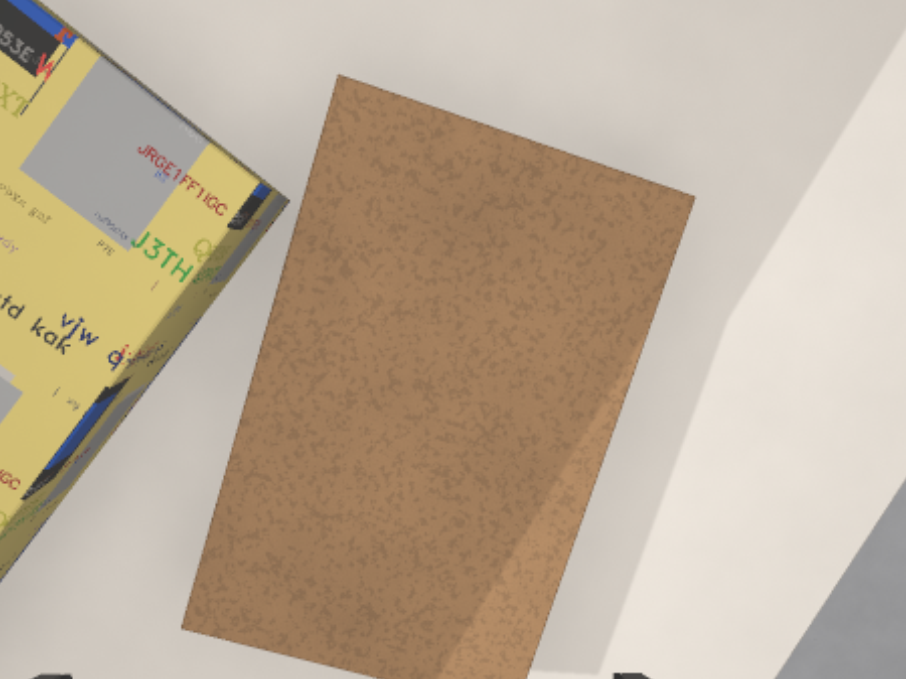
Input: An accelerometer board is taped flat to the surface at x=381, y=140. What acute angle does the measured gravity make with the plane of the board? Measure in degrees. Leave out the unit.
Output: 90
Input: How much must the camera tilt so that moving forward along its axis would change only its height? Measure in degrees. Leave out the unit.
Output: 8
